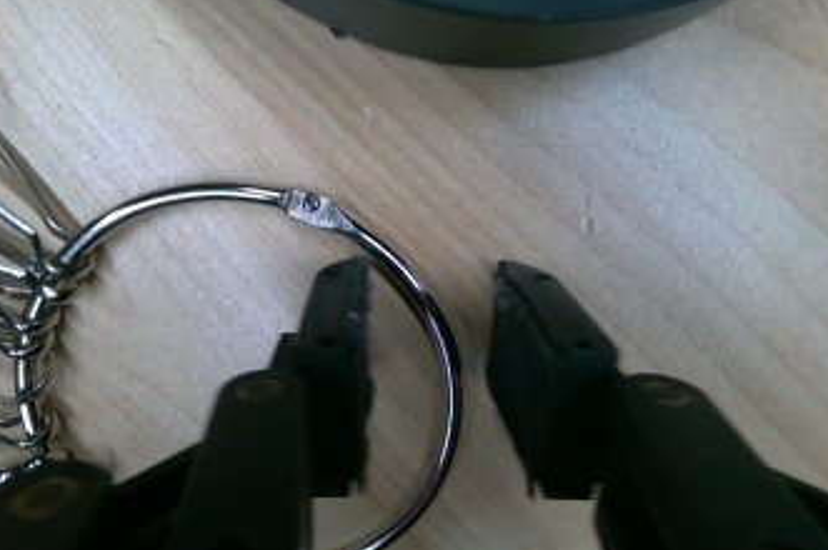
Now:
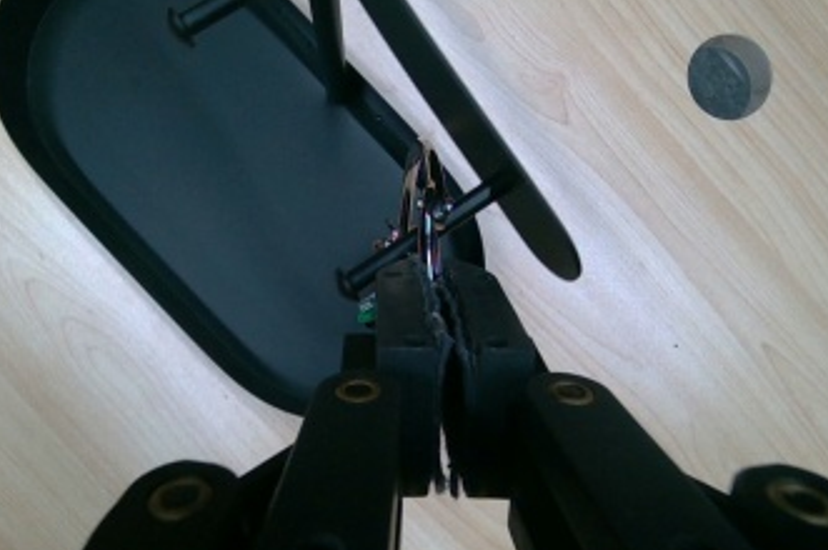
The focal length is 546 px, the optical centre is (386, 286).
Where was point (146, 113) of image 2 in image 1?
out of view
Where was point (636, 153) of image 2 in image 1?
out of view
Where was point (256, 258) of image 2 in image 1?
out of view
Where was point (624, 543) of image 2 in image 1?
on the gripper
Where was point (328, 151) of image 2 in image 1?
out of view
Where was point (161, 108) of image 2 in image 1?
out of view
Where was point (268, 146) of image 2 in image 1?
out of view
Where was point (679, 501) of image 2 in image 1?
on the gripper
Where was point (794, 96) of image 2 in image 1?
out of view
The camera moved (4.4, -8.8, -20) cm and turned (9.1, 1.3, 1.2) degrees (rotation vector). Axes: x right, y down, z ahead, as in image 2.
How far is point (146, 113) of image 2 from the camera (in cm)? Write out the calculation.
In image 1: out of view, so can't triangulate
Depth by eye ≈ 30.7 cm
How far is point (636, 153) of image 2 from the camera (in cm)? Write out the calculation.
In image 1: out of view, so can't triangulate
Depth by eye ≈ 31.8 cm
